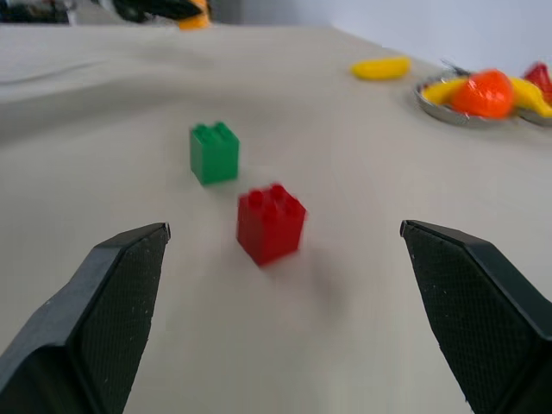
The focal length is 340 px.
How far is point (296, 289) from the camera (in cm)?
20.3
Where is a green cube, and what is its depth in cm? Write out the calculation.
Pixel: (213, 144)
Edges: (214, 125), (214, 182)
Size in pixels = 182 − 125 = 57 px
Actual size ≈ 4.6 cm
Distance = focal length × actual size ÷ size in pixels = 340 × 4.6 ÷ 57 = 27.4 cm
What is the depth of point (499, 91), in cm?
43.2
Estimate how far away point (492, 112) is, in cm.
43.3
